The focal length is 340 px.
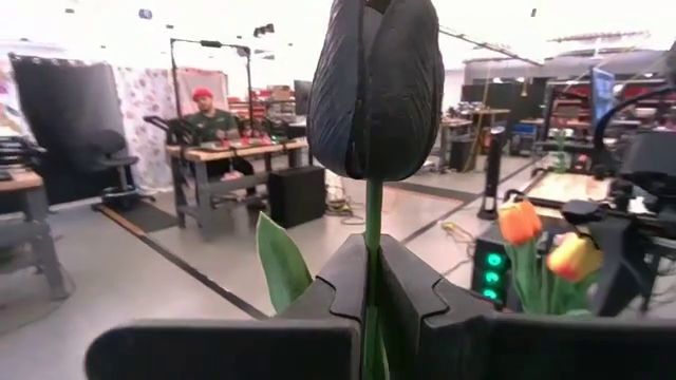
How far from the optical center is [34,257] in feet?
7.550

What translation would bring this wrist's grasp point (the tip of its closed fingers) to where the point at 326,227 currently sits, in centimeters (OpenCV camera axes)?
(-15.0, 34.8, 352.5)

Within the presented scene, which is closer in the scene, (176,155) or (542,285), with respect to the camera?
(542,285)

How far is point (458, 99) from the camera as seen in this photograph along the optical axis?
239.57 inches

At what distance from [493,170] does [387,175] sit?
3958 millimetres

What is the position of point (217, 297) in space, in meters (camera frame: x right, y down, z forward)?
(-0.849, 0.721, 2.353)

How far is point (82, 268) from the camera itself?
272.8cm

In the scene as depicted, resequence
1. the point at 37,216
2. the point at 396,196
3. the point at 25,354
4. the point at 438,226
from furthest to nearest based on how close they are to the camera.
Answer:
1. the point at 396,196
2. the point at 438,226
3. the point at 37,216
4. the point at 25,354

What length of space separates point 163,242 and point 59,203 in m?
1.979

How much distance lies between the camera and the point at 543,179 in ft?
6.439

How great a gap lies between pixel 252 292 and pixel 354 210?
197.5 centimetres

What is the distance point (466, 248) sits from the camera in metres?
3.118

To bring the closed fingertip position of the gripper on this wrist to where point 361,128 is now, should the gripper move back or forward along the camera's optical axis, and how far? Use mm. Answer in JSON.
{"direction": "back", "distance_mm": 25}

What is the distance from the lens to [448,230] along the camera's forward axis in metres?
3.540

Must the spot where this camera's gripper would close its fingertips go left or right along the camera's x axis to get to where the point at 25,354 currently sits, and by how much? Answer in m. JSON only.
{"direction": "left", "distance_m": 1.685}

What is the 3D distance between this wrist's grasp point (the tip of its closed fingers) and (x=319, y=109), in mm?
48

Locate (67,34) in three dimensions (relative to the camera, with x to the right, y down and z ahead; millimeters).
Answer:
(-3345, -1944, 4146)

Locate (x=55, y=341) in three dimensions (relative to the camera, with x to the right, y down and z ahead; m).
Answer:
(-1.599, 0.836, 1.902)

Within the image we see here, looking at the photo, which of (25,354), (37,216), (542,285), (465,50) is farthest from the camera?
(465,50)

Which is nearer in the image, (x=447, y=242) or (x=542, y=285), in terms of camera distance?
(x=542, y=285)

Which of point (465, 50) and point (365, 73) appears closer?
point (365, 73)

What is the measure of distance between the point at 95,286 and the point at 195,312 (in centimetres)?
90.9

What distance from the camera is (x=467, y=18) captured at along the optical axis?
536.0 cm

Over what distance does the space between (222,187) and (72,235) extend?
162.0cm

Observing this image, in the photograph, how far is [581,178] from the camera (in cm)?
188.2

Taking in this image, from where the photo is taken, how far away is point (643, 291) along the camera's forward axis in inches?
10.09

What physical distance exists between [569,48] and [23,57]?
22.676ft
